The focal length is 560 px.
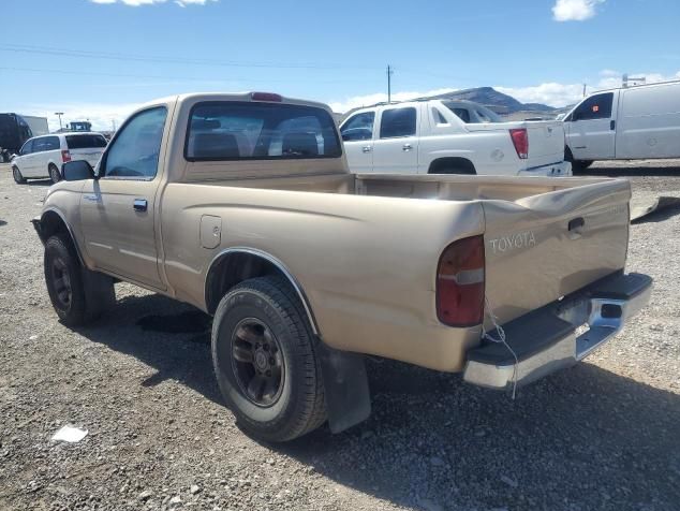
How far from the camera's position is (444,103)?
31.1ft

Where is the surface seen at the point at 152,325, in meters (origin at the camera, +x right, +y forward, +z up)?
(-1.68, 5.01, -0.63)

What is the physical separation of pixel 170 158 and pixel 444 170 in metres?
6.39

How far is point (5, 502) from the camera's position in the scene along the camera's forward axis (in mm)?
2694

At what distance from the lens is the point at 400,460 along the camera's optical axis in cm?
292

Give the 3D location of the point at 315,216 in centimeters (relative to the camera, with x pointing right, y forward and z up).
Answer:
(-12, 266, 19)

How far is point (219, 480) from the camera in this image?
9.20 feet

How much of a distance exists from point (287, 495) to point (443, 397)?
1246mm

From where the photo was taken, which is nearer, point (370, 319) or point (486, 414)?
point (370, 319)

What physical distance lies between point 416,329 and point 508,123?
6.94 metres

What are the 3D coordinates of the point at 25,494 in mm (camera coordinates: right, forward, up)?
(-1552, 2751, -1177)

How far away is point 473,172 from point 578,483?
6.94 metres

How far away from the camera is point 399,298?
7.67 feet

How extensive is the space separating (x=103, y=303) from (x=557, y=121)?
743 centimetres

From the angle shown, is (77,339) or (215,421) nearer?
(215,421)

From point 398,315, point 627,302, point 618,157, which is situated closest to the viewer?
point 398,315

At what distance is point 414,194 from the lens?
447 centimetres

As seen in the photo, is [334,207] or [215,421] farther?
[215,421]

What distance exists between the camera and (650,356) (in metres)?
3.98

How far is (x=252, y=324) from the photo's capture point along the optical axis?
3.07m

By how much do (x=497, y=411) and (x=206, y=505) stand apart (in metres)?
1.74

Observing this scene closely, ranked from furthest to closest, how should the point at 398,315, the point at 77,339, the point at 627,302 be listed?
the point at 77,339 > the point at 627,302 > the point at 398,315

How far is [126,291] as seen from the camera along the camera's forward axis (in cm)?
612
